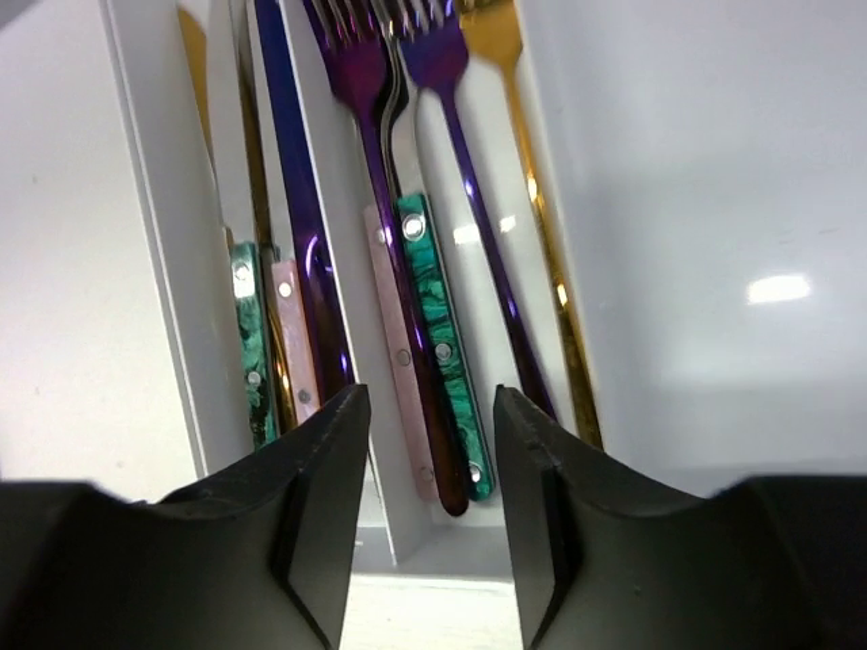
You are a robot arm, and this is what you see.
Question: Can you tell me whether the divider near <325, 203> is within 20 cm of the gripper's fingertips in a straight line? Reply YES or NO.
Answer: YES

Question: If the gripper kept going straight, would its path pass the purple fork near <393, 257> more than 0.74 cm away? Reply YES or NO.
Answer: YES

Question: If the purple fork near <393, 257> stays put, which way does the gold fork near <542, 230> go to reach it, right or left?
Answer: left

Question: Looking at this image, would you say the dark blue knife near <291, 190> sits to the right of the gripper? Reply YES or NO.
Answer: NO

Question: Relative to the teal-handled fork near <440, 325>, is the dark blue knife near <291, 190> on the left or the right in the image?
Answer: left

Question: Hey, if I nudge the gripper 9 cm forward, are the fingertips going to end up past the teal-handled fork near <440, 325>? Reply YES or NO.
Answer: YES

